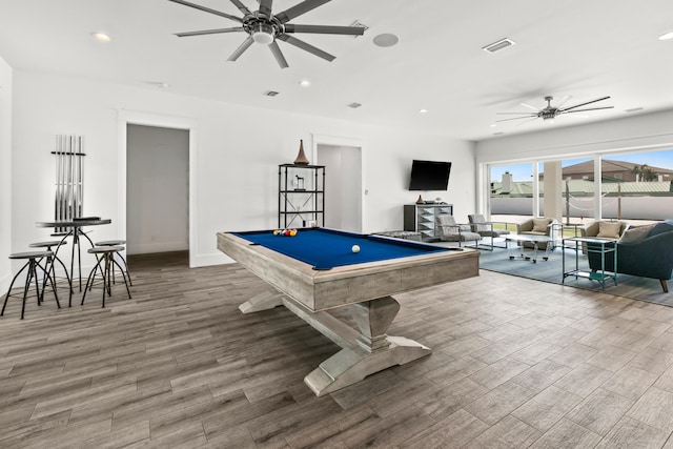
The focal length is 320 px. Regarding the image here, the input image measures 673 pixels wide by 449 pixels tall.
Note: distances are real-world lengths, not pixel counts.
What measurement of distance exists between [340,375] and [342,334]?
16.6 inches

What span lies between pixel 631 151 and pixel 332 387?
8530 millimetres

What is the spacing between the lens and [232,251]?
2939mm

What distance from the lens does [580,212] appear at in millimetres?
7938

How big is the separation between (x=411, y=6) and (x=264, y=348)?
319 centimetres

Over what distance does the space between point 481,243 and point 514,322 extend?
5609 millimetres

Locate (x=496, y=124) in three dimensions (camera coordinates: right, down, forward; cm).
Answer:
(375, -234, 749)

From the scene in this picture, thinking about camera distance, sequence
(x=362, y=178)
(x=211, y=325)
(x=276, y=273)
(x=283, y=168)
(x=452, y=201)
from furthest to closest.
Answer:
(x=452, y=201), (x=362, y=178), (x=283, y=168), (x=211, y=325), (x=276, y=273)

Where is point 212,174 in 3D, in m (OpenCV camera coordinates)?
(-2.21, -0.90, 5.71)

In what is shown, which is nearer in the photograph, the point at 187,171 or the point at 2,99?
the point at 2,99

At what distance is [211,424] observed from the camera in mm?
1667

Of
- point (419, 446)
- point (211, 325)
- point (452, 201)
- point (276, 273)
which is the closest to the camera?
point (419, 446)

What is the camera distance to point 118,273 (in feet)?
16.6

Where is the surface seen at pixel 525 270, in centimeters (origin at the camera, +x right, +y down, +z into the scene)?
(308, 75, 522)

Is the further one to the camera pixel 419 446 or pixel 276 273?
pixel 276 273

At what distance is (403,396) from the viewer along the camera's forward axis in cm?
189

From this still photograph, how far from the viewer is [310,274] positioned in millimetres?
1618

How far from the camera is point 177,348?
2531 mm

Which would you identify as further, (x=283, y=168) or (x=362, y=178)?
(x=362, y=178)

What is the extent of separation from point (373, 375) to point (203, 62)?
4153 mm

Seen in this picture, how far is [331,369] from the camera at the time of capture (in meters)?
2.05

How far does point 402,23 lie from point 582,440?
11.3 ft

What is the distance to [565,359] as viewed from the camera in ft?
7.66
